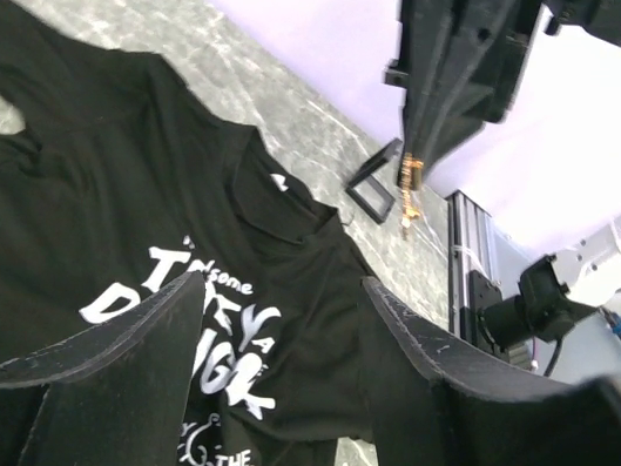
<question>Tell me how far into the scene the spot at pixel (x=365, y=29) sits, measured from the camera. I need it in metres.</question>
<answer>0.691</answer>
<question>Give me the range from the camera to the garment at pixel (x=100, y=204). I need it in metres.</question>
<answer>0.379</answer>
<question>State how much farther from the camera the spot at pixel (x=492, y=252) is than the spot at pixel (x=333, y=453). I need it in metres.</question>
<answer>0.411</answer>
<question>Let me know the depth of the brooch at pixel (x=409, y=187). I need it in metres.</question>
<answer>0.232</answer>
<question>Depth-wise, the spot at pixel (x=418, y=155) or the spot at pixel (x=500, y=369): which comes first?</question>
<answer>spot at pixel (x=500, y=369)</answer>
<question>How far apart are the brooch at pixel (x=409, y=187) and the garment at pixel (x=100, y=204) in real space, point to point in metres?</question>
<answer>0.269</answer>
